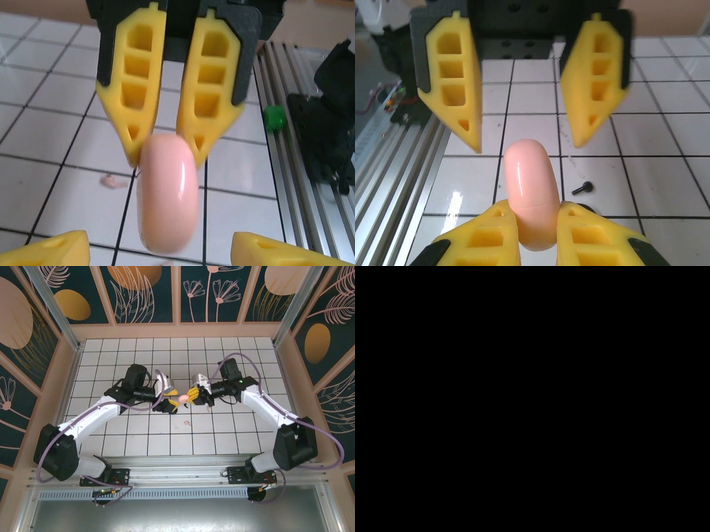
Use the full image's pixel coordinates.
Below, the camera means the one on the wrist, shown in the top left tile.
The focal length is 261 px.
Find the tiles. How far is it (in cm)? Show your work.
Pixel: (13, 142)
Edge pixels: (10, 130), (71, 140)
Span in pixels = √((71 − 10)² + (140 − 130)²) = 62 px
Actual span ≈ 9.5 cm
Depth = focal length × actual span / span in pixels = 261 × 9.5 / 62 = 40.0 cm
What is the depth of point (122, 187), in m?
0.34
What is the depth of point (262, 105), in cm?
48.0
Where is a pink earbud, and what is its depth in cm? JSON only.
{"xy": [112, 182], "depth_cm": 34.6}
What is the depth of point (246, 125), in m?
0.44
